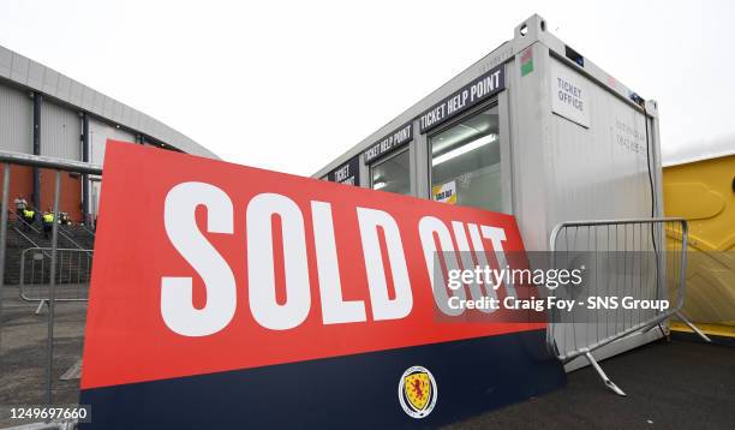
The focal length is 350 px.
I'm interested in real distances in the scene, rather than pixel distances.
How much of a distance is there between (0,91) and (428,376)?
24304 millimetres

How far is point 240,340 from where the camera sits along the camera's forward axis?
53.7 inches

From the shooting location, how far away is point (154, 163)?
1411mm

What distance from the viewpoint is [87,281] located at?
13.6ft

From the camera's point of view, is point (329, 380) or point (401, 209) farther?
point (401, 209)

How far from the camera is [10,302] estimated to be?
6.74 metres

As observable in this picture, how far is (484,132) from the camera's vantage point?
140 inches

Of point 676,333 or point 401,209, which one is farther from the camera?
point 676,333

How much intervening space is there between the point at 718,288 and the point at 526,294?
2661 mm

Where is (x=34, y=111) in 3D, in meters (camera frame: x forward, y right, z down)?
(17.92, -17.29, -5.39)

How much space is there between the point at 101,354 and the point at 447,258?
1736 mm

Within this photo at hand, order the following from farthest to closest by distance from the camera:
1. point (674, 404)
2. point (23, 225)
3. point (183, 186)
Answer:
1. point (23, 225)
2. point (674, 404)
3. point (183, 186)

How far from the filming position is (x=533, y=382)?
2.15m

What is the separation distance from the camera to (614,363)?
2.87m

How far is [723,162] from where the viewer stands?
3.64m

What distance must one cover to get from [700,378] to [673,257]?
5.91 ft

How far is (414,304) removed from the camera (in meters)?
1.90

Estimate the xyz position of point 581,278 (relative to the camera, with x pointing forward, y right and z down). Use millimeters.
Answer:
(2822, 1752, 515)

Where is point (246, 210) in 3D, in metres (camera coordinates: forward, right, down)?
(1.55, -0.54, -0.02)

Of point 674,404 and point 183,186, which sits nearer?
point 183,186

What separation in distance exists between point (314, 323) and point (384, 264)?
0.53m

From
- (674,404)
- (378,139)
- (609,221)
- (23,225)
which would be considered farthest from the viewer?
(23,225)

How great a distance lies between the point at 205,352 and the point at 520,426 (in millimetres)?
1555
